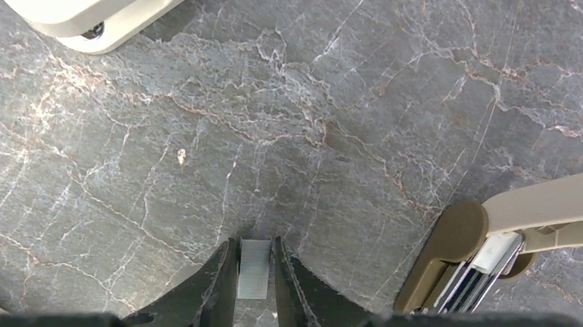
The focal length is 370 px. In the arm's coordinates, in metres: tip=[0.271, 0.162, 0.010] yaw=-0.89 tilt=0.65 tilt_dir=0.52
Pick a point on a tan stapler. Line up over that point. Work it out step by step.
Tan stapler: at (561, 213)
Spot straight below the gripper: (254, 246)
Offset right in the image ≈ 0.090 m
Offset up in the image ≈ 0.024 m
Image right, in the arm's axes = (cos(yaw), sin(yaw)) = (cos(-0.89), sin(-0.89)) = (0.629, -0.777)
Image up, in the arm's axes = (-sin(yaw), cos(yaw)) = (0.777, 0.629)
Move = offset right × image right + offset up × image up = 0.090 × (0.629, -0.777) + 0.024 × (0.777, 0.629) = (0.075, -0.055) m
Target = tip + move = (0.271, 0.162) + (0.075, -0.055) = (0.346, 0.107) m
Length of the move = √(0.075² + (-0.055)²) = 0.093 m
Already lined up (within 0.02 m)? 0.093 ≥ 0.02, so no
